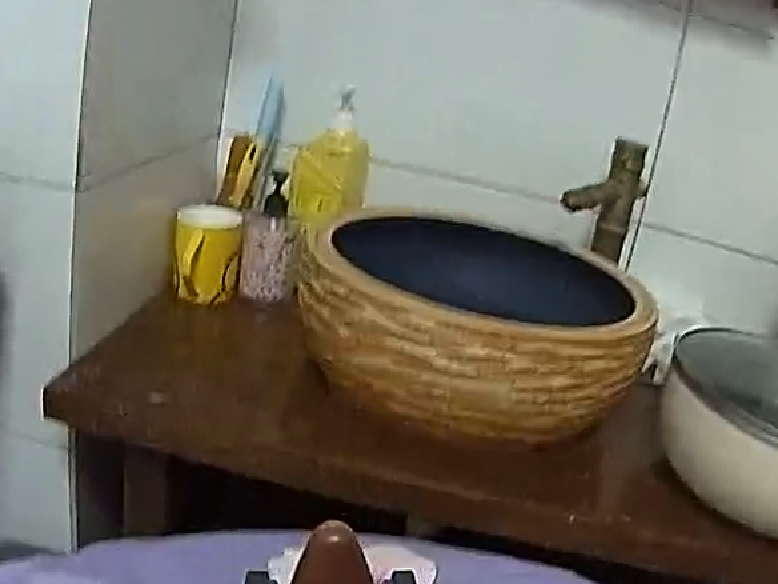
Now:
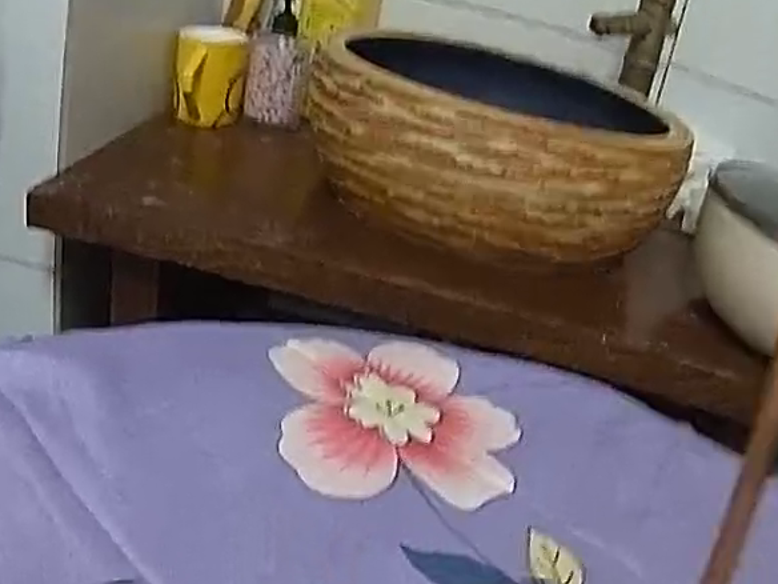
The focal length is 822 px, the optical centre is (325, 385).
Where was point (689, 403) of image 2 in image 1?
[652, 570]
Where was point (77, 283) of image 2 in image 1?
[92, 464]
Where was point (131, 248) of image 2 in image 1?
[141, 442]
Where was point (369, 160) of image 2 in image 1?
[354, 360]
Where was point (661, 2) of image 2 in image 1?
[629, 168]
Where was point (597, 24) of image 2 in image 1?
[568, 200]
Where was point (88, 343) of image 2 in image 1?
[113, 558]
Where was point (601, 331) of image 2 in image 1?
[569, 509]
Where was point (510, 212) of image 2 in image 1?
[485, 407]
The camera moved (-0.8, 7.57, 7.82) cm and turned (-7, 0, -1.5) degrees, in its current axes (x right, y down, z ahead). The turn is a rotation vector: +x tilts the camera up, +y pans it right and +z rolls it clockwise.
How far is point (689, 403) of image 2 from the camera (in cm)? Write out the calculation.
Same point in image 1: (652, 570)
Lens distortion: too large to triangulate
Depth by eye ~ 64.9 cm
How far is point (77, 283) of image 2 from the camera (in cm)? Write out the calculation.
Same point in image 1: (92, 464)
Lens distortion: too large to triangulate
Depth by eye ~ 84.2 cm
